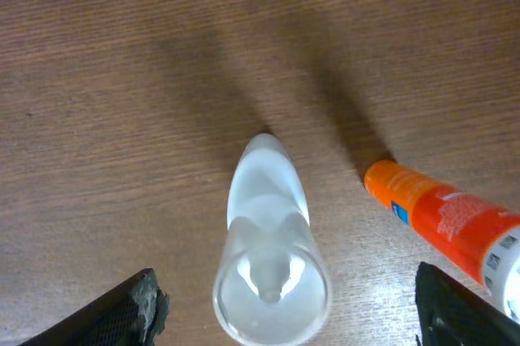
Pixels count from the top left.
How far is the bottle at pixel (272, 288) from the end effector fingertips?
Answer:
Distance is 1.5 cm.
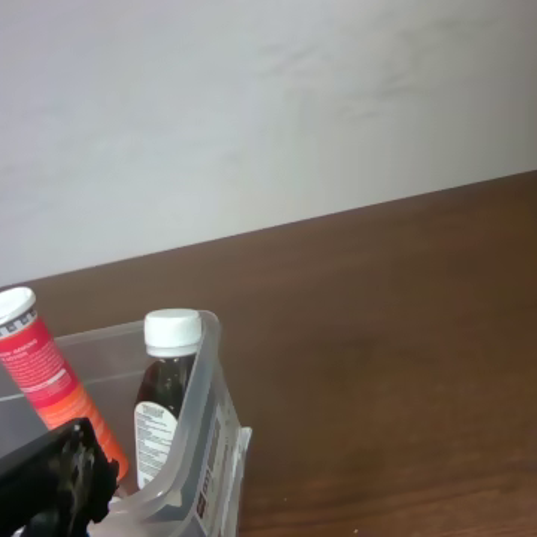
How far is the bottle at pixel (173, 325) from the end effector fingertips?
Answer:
Distance is 18.7 cm.
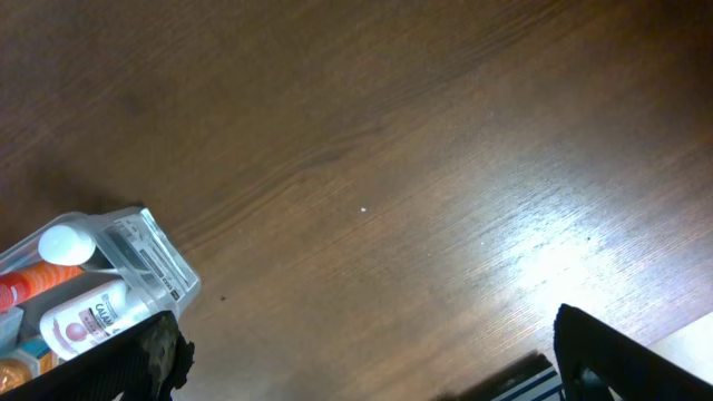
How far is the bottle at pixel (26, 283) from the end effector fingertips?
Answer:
Distance is 34.8 cm.
